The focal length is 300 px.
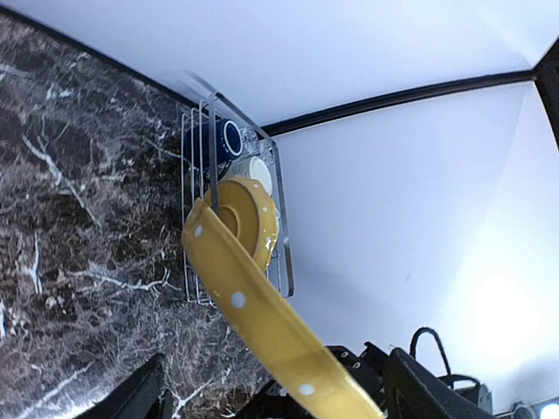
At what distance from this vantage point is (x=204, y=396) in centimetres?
49.0

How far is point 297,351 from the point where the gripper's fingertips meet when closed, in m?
0.039

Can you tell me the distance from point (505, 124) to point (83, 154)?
3.267 ft

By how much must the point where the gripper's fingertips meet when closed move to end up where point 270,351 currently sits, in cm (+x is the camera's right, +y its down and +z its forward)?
(-0.3, 1.2, 3.9)

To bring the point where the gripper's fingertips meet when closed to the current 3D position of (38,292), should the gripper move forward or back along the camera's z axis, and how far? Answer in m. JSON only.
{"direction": "forward", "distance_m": 0.175}

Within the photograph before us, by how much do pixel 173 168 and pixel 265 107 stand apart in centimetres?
35.1

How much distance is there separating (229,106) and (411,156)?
515 mm

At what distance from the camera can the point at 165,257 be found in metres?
0.492

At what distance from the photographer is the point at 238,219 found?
0.469 m

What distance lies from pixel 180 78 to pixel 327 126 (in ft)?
1.545

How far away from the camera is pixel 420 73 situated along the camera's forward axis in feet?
2.190

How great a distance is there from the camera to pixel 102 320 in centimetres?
34.4

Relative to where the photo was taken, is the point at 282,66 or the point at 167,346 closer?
the point at 167,346

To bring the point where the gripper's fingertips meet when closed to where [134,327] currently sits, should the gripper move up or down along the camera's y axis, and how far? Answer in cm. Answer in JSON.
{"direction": "down", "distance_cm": 12.1}

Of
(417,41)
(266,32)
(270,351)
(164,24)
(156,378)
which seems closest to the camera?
(156,378)

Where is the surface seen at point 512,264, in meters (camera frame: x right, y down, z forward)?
(0.662, 0.150, 0.633)

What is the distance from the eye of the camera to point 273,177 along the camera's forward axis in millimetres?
771

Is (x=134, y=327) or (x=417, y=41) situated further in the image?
(x=417, y=41)

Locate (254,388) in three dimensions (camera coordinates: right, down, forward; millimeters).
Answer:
(-44, 444, 655)

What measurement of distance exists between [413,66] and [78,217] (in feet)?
2.518

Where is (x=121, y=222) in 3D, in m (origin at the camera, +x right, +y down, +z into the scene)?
(-0.228, 0.018, 0.416)

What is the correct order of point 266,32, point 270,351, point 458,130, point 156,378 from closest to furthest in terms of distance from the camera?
point 156,378 < point 270,351 < point 266,32 < point 458,130

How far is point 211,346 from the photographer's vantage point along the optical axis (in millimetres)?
550

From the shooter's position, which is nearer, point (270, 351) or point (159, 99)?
point (270, 351)

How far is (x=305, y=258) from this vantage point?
876 mm

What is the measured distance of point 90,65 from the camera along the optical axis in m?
0.382

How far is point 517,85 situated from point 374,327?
0.853 m
